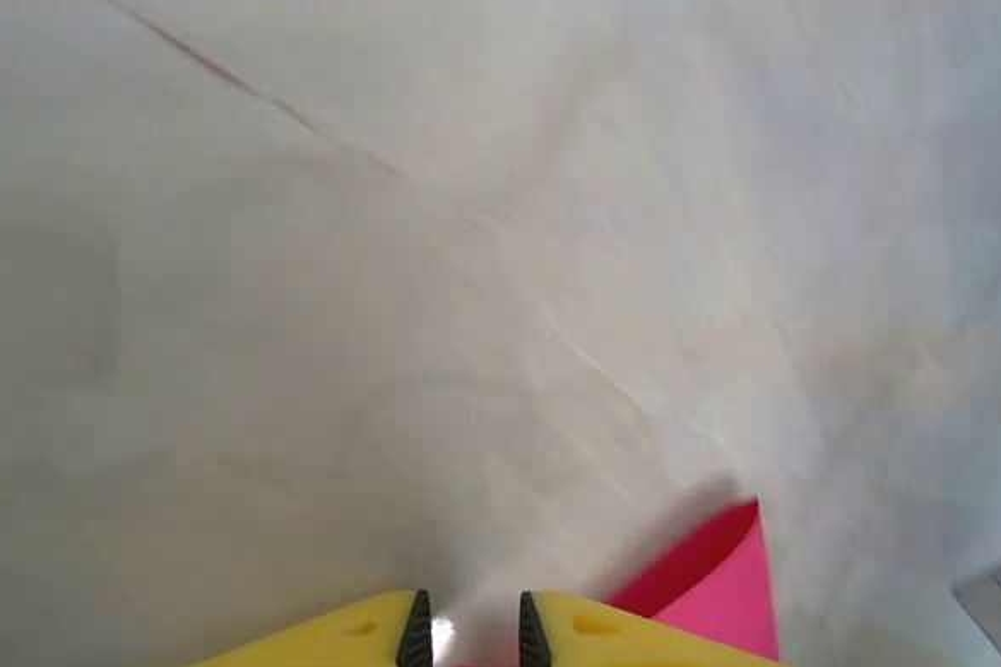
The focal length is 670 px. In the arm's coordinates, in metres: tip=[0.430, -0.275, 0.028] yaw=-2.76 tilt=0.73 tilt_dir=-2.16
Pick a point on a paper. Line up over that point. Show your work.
Paper: at (707, 587)
Spot straight below the gripper: (448, 611)
Error right in the image ≈ 0.055 m
Error up in the image ≈ -0.009 m (measured parallel to the ground, though from here the point appears above the landing spot)
Image right, in the arm's axes = (cos(yaw), sin(yaw)) = (cos(-2.76), sin(-2.76)) = (-0.928, -0.372)
Image up, in the arm's axes = (-sin(yaw), cos(yaw)) = (0.372, -0.928)
Move = error right * image right + error up * image up = 0.055 * (-0.928, -0.372) + (-0.009) * (0.372, -0.928) = (-0.054, -0.012) m
Goal = tip + move = (0.430, -0.275) + (-0.054, -0.012) = (0.376, -0.287) m
Length of the move = sqrt((-0.054)^2 + (-0.012)^2) = 0.055 m
Lined up before moving (within 0.02 m)? 0.055 >= 0.02, so no
